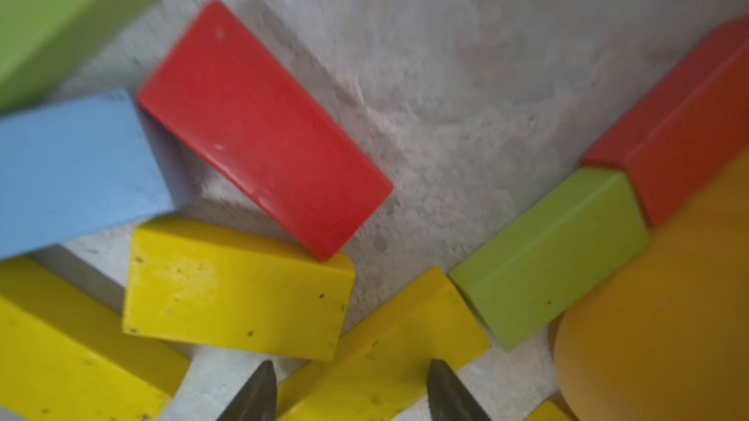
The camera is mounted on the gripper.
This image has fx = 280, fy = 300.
Question: In the wrist-mounted camera's picture, how far above or below the tool's aim does the blue block at (73,169) appear? Round it. Reply in plain English.
Answer: Target offset 0.07 metres up.

Question: Can you tell how far the lime-green block at (581,233) is from the camera? Round it. Reply in plain English.
Answer: Roughly 0.09 metres from the viewpoint.

Question: How far to the side of the end effector does the blue block at (73,169) lie? Round it. Reply in plain English.
Answer: 0.07 metres left, roughly.

